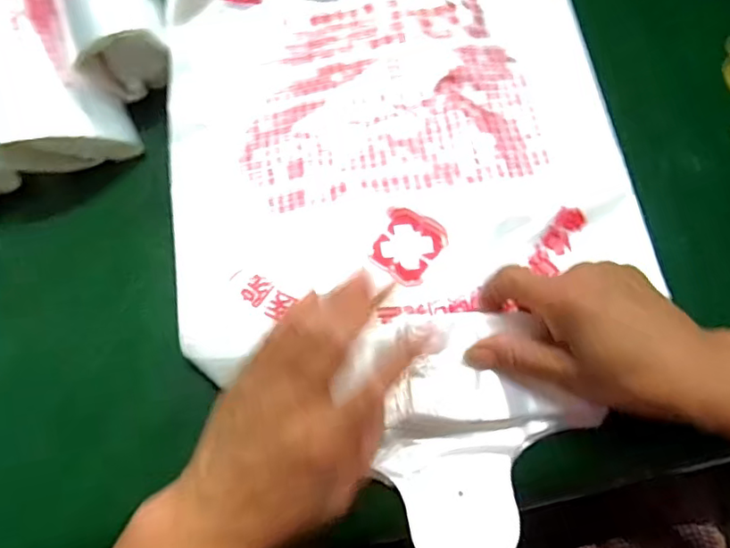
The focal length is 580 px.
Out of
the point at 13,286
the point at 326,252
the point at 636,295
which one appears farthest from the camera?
the point at 13,286

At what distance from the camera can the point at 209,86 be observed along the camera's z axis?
40.0cm

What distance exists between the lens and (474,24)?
0.410m

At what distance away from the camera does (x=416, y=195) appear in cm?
37.5

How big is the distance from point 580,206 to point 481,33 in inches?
5.86

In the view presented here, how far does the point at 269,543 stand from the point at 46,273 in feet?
0.830

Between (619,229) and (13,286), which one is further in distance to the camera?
(13,286)

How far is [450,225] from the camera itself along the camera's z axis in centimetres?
36.9

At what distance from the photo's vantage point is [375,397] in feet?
0.908

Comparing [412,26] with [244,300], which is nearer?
[244,300]

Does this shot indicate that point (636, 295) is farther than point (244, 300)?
No

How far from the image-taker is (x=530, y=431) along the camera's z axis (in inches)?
13.03

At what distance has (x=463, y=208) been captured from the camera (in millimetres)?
371

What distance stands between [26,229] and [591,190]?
0.385m

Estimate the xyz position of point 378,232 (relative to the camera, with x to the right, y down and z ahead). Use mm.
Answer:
(9, -27, 368)

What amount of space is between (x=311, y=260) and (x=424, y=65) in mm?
162

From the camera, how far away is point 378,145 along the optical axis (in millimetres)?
389

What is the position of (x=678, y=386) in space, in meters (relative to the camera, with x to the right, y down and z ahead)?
(0.147, 0.052, 0.268)

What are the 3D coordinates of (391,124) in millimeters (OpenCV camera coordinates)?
(19, -104, 393)

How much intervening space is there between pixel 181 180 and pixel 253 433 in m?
0.187

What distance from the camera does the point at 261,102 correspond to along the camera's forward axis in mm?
403

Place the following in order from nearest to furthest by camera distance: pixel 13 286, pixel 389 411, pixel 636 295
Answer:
pixel 636 295 < pixel 389 411 < pixel 13 286

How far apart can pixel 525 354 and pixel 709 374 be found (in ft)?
0.283
